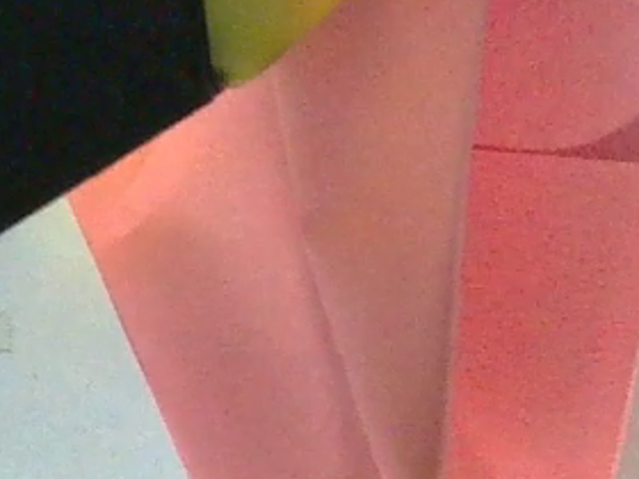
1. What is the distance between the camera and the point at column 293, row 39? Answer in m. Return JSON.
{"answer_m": 0.064}
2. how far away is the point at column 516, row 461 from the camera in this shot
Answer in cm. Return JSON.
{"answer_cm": 9.7}
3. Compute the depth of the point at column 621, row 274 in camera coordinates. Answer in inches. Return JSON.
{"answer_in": 3.6}
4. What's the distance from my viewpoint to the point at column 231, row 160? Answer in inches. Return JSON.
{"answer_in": 4.8}
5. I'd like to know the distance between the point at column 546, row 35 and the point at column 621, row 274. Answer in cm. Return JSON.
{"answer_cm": 2.5}
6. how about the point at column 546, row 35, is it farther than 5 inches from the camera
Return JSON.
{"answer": false}
